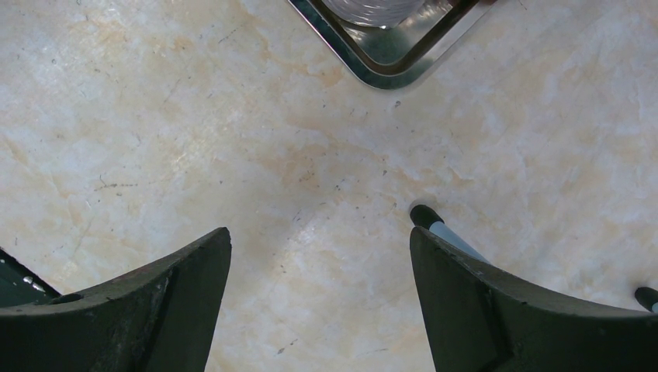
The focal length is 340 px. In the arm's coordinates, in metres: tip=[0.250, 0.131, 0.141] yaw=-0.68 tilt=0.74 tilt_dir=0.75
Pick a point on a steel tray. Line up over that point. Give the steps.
Steel tray: pixel (388, 77)
Going straight down, the gripper lands at: (302, 192)
Gap right in the picture ≈ 0.067 m
Gap up in the picture ≈ 0.091 m
Picture right, in the arm's axes = (cos(yaw), sin(yaw)) = (cos(-0.68), sin(-0.68)) = (0.778, -0.629)
Picture up, in the arm's axes = (-sin(yaw), cos(yaw)) = (0.629, 0.778)
Move = gap right · picture right + gap up · picture up = 0.067 · (0.778, -0.629) + 0.091 · (0.629, 0.778) = (0.109, 0.029) m
New position = tip + move = (0.250, 0.131) + (0.109, 0.029) = (0.359, 0.160) m
Distance to move = √(0.109² + 0.029²) = 0.113 m
Lined up before moving (within 0.02 m)? 0.113 ≥ 0.02, so no
